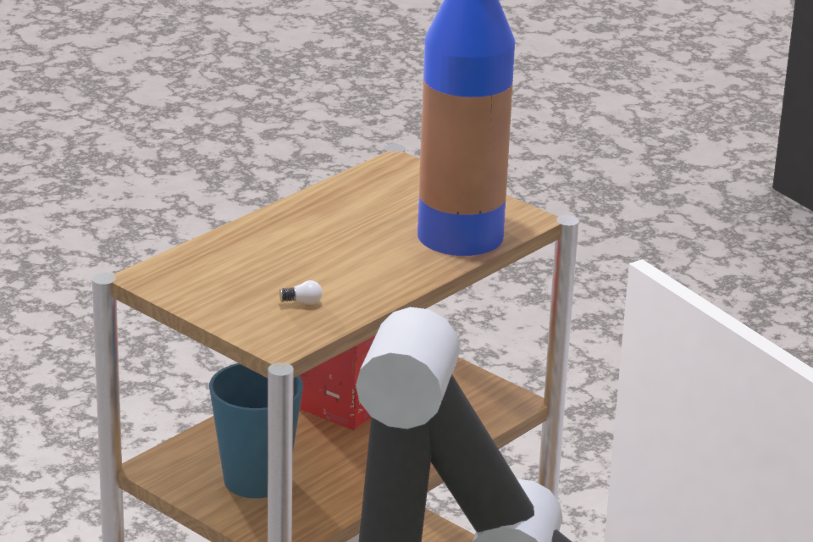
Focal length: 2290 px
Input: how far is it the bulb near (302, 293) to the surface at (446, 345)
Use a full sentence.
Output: The segment joining the bulb near (302, 293) and the surface at (446, 345) has a length of 27 cm.
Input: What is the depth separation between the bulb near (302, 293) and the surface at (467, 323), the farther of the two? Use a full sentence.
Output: How much farther the surface at (467, 323) is than the bulb near (302, 293) from the camera: 264 cm.
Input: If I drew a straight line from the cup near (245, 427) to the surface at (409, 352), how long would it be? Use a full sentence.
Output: Measured point to point, the cup near (245, 427) and the surface at (409, 352) are 37 cm apart.
